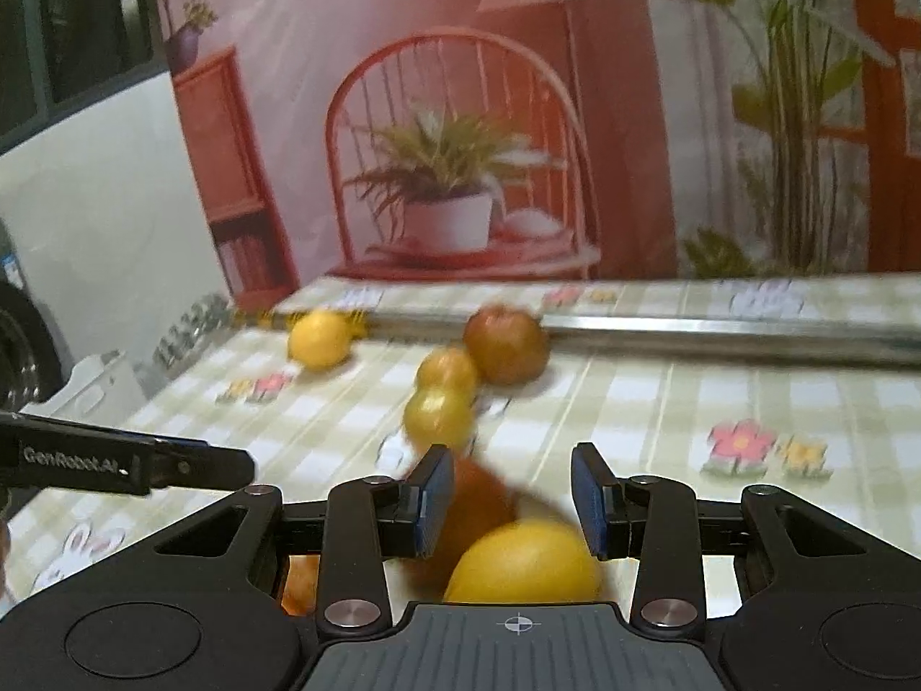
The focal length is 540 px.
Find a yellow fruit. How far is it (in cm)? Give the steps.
Location: (318, 337)
Endpoints: (320, 310), (320, 370)
Size in the image = 370 − 310 = 60 px
Actual size ≈ 5.7 cm
Depth = focal length × actual size / size in the image = 540 × 5.7 / 60 = 51.3 cm
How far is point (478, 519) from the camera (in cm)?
23.7
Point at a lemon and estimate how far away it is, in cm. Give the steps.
Location: (438, 416)
Endpoints: (403, 420), (475, 420)
Size in the image = 475 − 403 = 72 px
Actual size ≈ 4.7 cm
Depth = focal length × actual size / size in the image = 540 × 4.7 / 72 = 35.2 cm
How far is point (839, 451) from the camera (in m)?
0.279
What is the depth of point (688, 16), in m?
0.584
